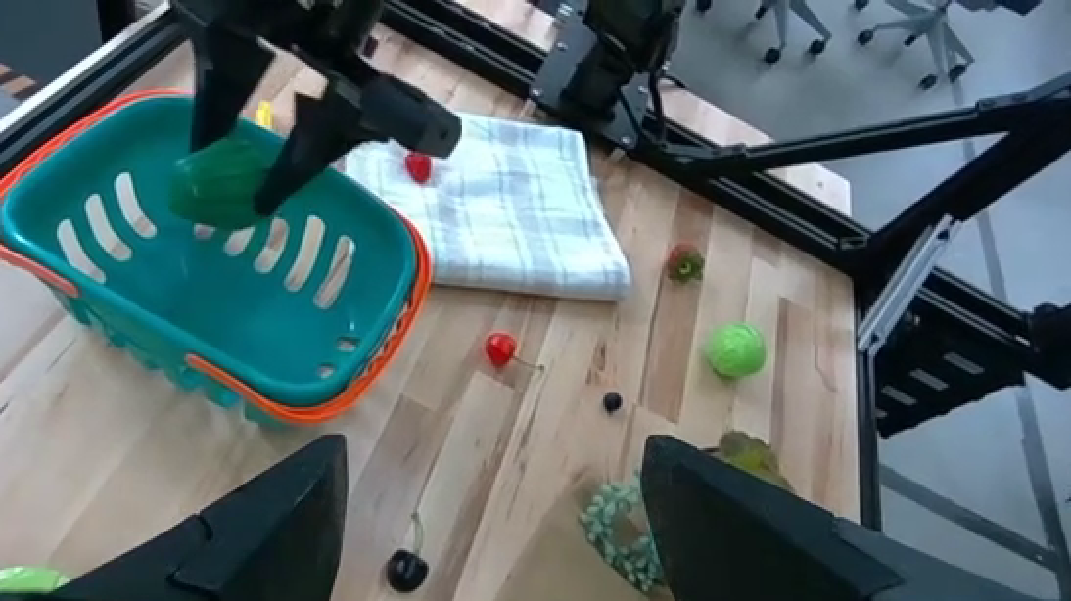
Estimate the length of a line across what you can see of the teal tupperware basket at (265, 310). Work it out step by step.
Physical size ≈ 23.9 cm
Opposite edges: (51, 141), (385, 363)
Size in pixels = √((385 − 51)² + (363 − 141)²) = 401 px
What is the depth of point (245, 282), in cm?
47.1
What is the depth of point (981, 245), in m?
2.497
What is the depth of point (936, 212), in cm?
64.9
